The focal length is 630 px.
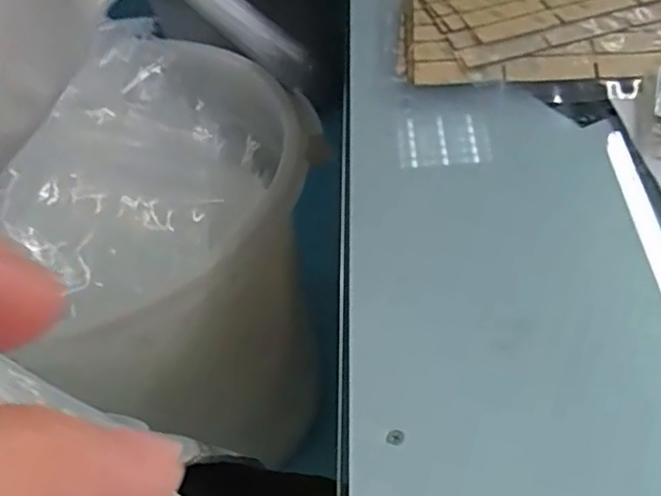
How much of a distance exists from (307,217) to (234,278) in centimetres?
17.8

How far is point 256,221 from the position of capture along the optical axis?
3.101 feet

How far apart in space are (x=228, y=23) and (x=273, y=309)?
562 millimetres

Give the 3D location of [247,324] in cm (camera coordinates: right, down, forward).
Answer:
(-13.6, 13.3, 107.2)

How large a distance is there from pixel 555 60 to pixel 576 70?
0.016 metres

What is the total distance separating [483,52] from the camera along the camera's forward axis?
0.441 metres

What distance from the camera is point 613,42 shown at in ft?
1.431

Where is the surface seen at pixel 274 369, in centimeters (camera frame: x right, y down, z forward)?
(-9.6, 21.8, 111.2)

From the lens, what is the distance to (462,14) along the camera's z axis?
468 mm

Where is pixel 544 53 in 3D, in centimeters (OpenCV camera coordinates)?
(14.6, -12.9, 43.5)

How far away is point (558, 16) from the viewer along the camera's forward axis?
0.455 metres

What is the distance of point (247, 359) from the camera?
1112mm

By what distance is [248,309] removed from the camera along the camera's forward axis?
1049 millimetres

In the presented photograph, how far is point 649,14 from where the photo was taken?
446 mm

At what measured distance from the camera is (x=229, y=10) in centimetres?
54.7
